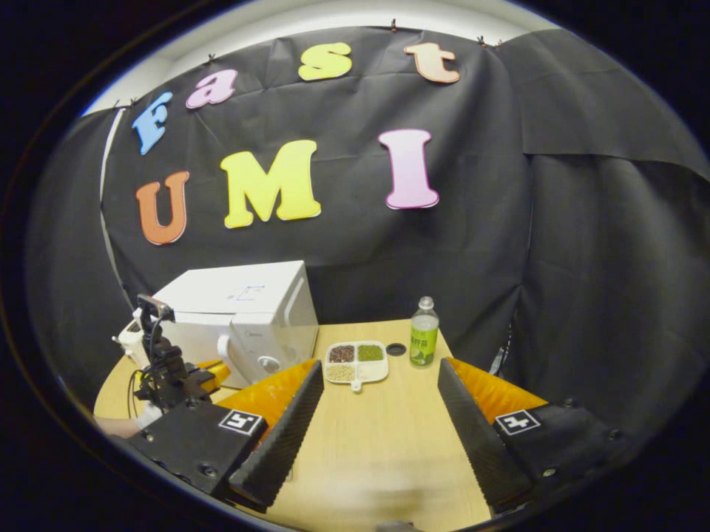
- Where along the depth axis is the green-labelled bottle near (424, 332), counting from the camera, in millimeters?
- 464 millimeters
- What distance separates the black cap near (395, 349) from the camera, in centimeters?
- 58.5 centimeters
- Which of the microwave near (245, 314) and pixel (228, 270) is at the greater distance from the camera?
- pixel (228, 270)
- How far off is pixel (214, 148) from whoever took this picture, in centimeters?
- 67.2 centimeters
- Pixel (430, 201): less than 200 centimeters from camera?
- yep
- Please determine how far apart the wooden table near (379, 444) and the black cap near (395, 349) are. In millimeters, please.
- 303 millimeters
